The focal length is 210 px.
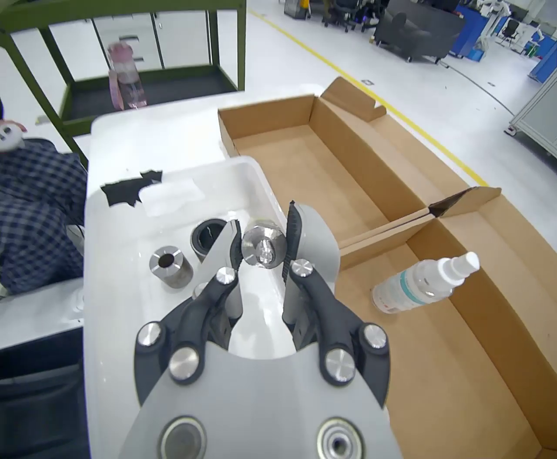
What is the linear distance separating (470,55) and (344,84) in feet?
17.188

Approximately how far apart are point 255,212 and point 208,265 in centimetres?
21.5

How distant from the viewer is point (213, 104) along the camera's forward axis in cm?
50.6

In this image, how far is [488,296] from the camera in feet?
0.754

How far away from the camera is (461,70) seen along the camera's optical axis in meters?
2.795

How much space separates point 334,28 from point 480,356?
176.22 inches

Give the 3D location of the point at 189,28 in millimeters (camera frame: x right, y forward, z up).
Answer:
(-600, 1482, 1462)

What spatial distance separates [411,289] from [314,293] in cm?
18.1

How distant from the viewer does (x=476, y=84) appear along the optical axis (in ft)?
8.371

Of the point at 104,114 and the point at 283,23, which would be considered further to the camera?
the point at 283,23

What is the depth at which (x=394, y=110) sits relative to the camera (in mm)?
1793

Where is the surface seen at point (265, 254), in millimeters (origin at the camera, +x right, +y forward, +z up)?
(-3, 112, -18)

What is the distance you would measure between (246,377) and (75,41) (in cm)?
375.6

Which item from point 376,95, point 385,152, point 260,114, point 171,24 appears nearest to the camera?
point 385,152

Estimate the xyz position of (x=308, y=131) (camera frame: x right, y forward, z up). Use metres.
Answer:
(0.087, 0.459, 0.200)

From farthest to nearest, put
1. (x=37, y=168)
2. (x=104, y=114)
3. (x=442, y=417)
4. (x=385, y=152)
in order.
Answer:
1. (x=104, y=114)
2. (x=37, y=168)
3. (x=385, y=152)
4. (x=442, y=417)

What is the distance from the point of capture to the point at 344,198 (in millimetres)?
363

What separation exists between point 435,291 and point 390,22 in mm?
3854

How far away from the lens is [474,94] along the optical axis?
91.68 inches

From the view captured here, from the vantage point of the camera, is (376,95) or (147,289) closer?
(147,289)

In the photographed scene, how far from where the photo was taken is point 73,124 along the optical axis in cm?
64.6

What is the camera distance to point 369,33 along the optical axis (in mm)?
3166
